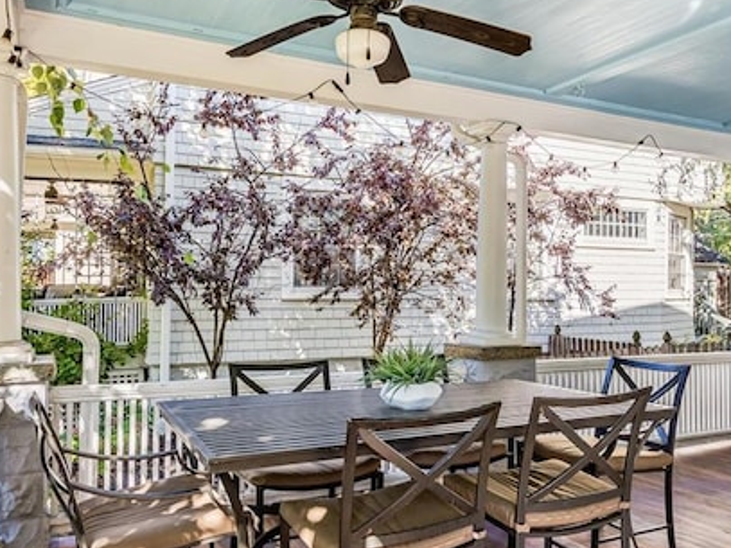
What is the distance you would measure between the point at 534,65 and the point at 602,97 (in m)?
1.06

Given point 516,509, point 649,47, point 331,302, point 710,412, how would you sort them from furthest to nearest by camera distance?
point 331,302, point 710,412, point 649,47, point 516,509

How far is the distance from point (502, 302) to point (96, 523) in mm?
3186

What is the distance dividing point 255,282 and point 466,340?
3151 mm

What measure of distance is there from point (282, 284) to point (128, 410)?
3.55 metres

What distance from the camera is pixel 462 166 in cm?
746

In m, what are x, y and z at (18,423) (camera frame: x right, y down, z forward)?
(-1.80, 0.77, 3.66)

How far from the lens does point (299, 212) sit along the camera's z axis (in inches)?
274

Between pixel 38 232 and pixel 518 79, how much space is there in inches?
242

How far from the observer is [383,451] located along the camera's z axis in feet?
7.90

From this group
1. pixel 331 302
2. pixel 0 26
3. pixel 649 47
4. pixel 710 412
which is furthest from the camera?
pixel 331 302

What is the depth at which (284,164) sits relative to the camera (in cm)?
710

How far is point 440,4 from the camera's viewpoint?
3552mm

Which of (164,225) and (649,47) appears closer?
(649,47)

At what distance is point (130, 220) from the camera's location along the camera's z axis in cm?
661

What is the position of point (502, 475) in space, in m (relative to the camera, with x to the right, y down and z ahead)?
(0.67, 0.99, 3.33)

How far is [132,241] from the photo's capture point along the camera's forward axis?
6.70 metres

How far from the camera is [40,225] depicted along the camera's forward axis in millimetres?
8695

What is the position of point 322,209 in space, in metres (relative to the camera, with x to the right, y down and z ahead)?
(-0.43, -0.66, 6.94)

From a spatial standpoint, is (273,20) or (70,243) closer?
(273,20)

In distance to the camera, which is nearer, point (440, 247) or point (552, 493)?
point (552, 493)

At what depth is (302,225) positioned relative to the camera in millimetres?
7147

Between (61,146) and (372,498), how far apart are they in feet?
18.6
